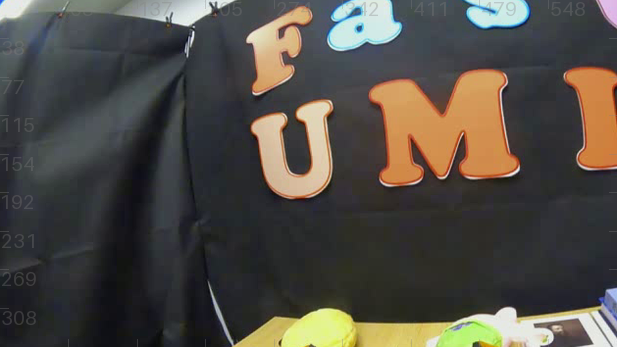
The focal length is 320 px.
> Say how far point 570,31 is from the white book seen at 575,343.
82 centimeters
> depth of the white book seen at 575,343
33 centimeters
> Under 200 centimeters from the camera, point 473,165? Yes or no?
yes
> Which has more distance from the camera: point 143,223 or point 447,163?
point 143,223
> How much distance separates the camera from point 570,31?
53 centimeters
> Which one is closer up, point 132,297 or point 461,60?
point 461,60
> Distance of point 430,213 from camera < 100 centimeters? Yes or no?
yes
